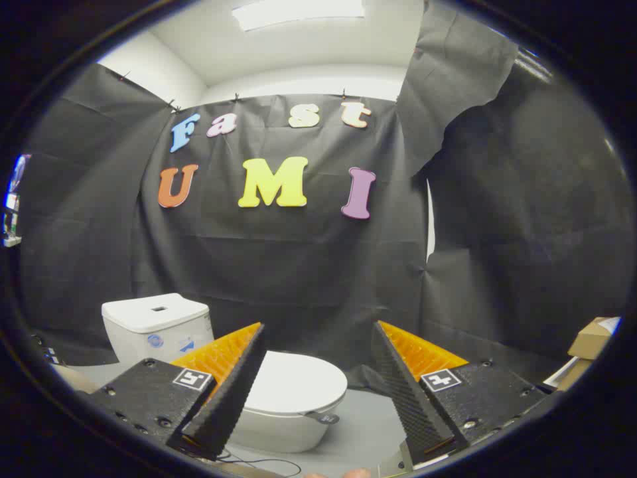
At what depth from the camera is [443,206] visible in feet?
2.622

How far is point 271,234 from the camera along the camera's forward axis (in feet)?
3.685

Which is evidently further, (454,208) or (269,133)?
(269,133)

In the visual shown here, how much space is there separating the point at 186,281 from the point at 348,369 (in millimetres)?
1148

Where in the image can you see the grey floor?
(367, 431)

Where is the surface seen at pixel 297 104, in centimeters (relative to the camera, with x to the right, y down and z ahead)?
(-15.4, -108.0, 120.5)

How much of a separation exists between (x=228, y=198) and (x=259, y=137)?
0.498m

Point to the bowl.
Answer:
(284,431)

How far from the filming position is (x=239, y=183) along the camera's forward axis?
1152mm

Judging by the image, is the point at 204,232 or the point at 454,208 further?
the point at 204,232

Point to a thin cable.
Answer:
(265, 461)

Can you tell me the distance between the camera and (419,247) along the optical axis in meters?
0.924

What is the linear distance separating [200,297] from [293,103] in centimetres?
160.5

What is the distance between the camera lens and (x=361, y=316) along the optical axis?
1036 millimetres

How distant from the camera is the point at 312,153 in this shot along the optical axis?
1.143 metres

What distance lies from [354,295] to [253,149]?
3.765ft

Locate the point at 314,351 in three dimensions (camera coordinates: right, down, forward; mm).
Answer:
(-26, 751, 1084)

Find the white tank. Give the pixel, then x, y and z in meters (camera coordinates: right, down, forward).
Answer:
(156,326), at (-0.428, 0.262, 0.389)

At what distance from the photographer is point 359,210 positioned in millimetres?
1086

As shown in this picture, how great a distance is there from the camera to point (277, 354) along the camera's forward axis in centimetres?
59.1
